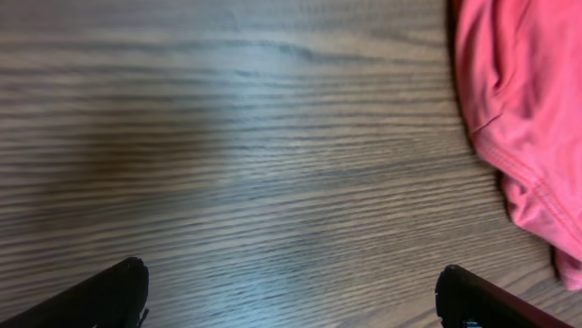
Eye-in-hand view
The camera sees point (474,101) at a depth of 18 cm.
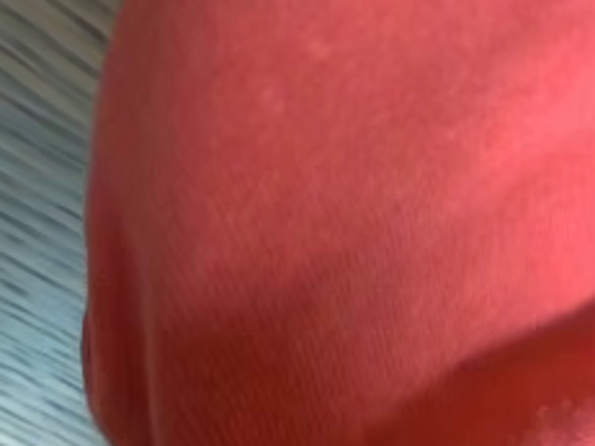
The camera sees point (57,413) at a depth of 17 cm.
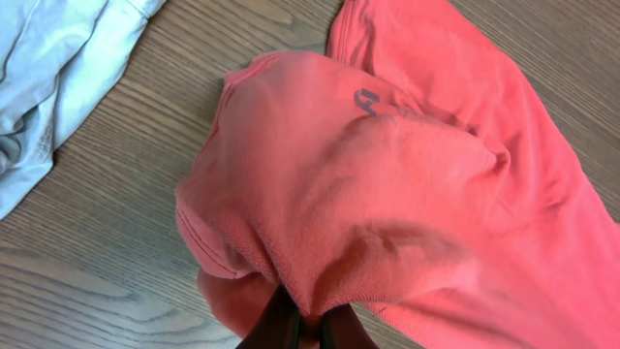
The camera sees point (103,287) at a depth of 27 cm.
